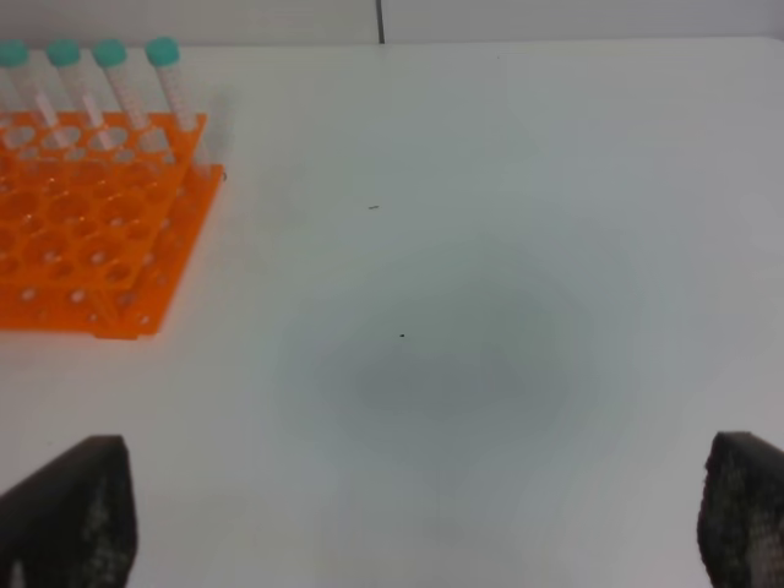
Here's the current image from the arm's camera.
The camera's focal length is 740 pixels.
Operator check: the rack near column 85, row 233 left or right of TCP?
Left.
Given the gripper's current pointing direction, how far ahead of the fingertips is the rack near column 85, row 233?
36.8 cm.
